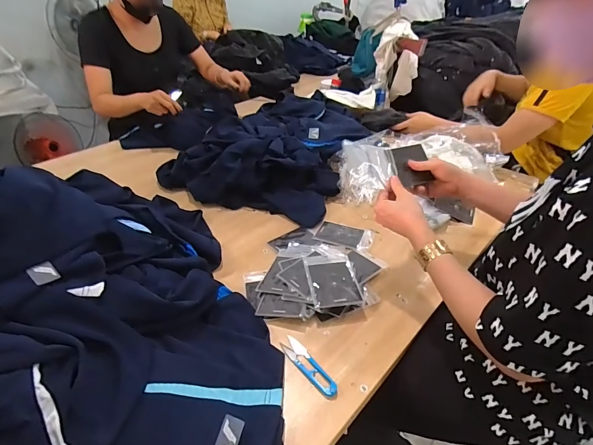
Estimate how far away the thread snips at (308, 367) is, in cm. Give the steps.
Edges: (282, 343), (333, 399)
Real size: about 11.9 cm
Size in pixels = sqrt((333 - 282)^2 + (399 - 343)^2) = 76 px
Focal length: about 350 px
Distance = focal length * real size / size in pixels = 350 * 11.9 / 76 = 54.8 cm
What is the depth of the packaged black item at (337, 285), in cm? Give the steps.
Edges: (308, 284), (359, 284)
Real size: about 9.5 cm
Size in pixels = 359 - 308 = 51 px
Distance = focal length * real size / size in pixels = 350 * 9.5 / 51 = 65.2 cm
